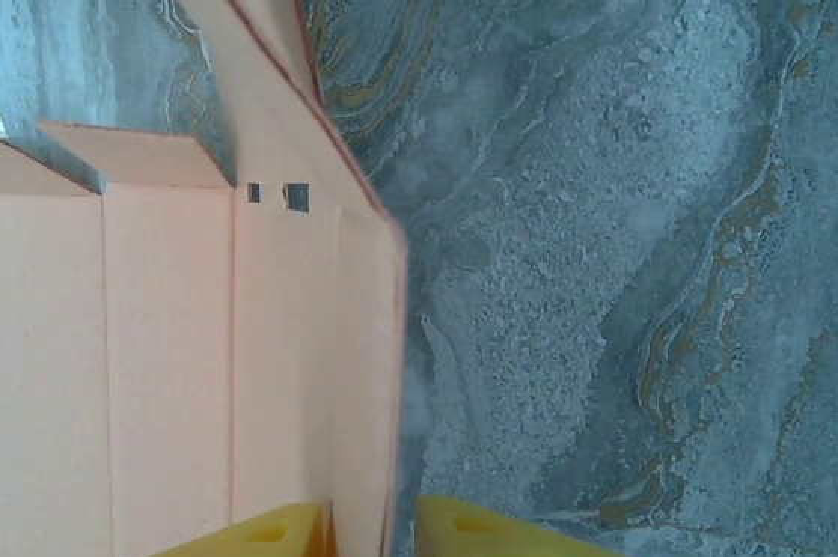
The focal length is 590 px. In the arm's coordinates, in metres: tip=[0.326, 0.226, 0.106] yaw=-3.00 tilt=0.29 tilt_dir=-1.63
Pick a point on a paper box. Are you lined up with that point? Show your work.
Paper box: at (151, 362)
Spot straight below the gripper: (368, 524)
Offset right in the image: about -0.059 m
Offset up in the image: about 0.006 m
Image right, in the arm's axes = (cos(yaw), sin(yaw)) = (cos(-3.00), sin(-3.00)) = (-0.990, -0.141)
Image up, in the arm's axes = (-sin(yaw), cos(yaw)) = (0.141, -0.990)
Move = offset right * image right + offset up * image up = -0.059 * (-0.990, -0.141) + 0.006 * (0.141, -0.990) = (0.059, 0.002) m
Target = tip + move = (0.326, 0.226) + (0.059, 0.002) = (0.385, 0.228) m
Length of the move = sqrt(0.059^2 + 0.002^2) = 0.059 m
Lined up (within 0.02 m)? 0.059 >= 0.02, so no
